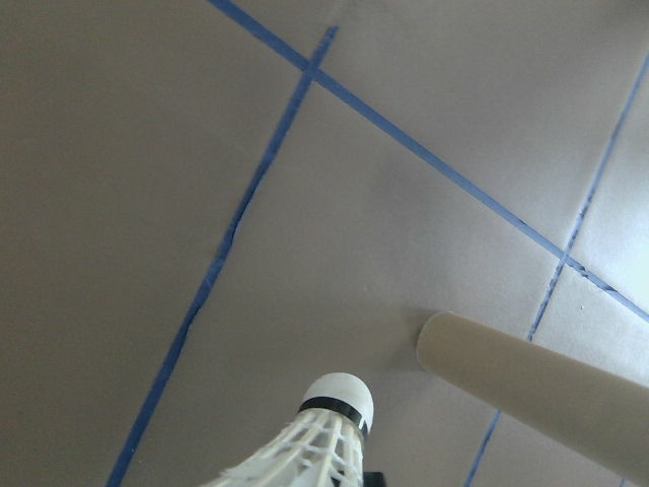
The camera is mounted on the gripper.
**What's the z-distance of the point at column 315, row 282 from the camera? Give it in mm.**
That's 380 millimetres.

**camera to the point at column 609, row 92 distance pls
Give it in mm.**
Depth: 521 millimetres.

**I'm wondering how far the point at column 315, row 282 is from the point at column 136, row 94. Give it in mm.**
That's roughly 185 millimetres.

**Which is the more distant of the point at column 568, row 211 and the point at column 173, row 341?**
The point at column 568, row 211 is deeper.

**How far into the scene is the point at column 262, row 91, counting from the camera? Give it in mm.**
Somewhere near 344 millimetres.

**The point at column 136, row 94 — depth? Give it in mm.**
Around 307 millimetres.

